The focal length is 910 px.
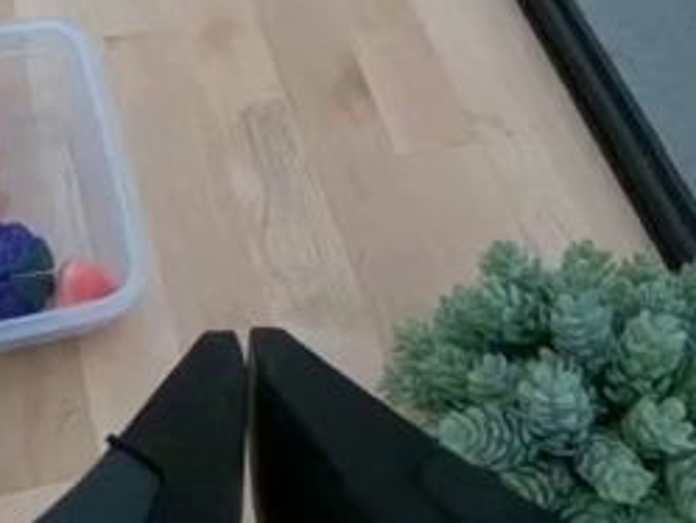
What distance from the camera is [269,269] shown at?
45.6 cm

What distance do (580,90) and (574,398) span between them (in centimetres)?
27.7

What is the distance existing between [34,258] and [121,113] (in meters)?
0.119

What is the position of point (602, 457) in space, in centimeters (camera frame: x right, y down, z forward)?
(7.6, 6.1, 30.9)

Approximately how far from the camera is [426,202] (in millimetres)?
493

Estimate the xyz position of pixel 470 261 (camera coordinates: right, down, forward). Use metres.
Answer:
(0.059, -0.001, 0.481)

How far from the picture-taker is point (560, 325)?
325mm

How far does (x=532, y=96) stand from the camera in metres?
0.542

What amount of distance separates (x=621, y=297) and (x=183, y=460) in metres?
0.286

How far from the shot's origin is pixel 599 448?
1.021 feet

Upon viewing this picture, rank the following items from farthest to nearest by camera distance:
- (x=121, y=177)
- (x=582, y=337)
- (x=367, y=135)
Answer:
(x=367, y=135), (x=121, y=177), (x=582, y=337)

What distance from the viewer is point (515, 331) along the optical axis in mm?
339

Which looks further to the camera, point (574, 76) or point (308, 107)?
point (574, 76)

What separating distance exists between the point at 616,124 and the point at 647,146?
0.020 m

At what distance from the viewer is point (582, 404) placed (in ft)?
1.017

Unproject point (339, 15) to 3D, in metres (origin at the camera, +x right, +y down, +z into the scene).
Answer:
(-0.006, -0.147, 0.546)

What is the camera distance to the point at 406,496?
68 mm

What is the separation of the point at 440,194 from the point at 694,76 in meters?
1.438

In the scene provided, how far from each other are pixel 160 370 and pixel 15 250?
0.288 feet

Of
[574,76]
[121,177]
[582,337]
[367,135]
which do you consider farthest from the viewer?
[574,76]

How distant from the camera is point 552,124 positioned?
53.4cm

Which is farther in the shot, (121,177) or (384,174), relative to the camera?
(384,174)
